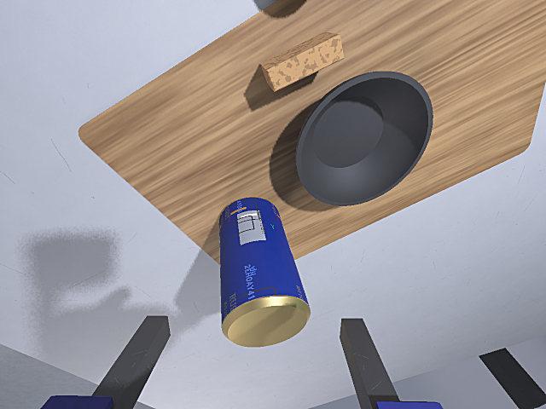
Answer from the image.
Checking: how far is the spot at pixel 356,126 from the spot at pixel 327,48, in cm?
8

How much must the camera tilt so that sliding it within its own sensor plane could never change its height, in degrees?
39

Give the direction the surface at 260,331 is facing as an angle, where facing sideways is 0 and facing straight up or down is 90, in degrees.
90

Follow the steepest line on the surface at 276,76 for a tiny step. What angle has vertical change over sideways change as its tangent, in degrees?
0

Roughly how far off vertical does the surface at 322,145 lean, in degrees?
90

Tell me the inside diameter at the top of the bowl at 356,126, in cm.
11

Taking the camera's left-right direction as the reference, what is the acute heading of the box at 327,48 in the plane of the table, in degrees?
22

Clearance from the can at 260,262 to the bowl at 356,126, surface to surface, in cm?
4

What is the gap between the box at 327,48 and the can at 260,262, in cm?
11

